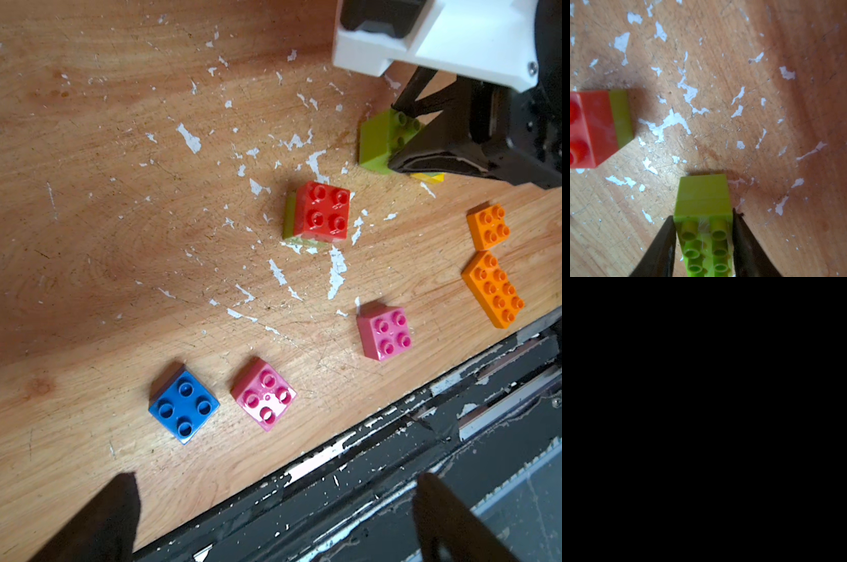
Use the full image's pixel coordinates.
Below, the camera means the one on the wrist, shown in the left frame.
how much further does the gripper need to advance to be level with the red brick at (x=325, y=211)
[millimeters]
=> 161 mm
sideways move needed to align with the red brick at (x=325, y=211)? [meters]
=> Right 0.035 m
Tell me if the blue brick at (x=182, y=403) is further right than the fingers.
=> No
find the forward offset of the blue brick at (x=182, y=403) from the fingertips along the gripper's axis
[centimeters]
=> 10.0 cm
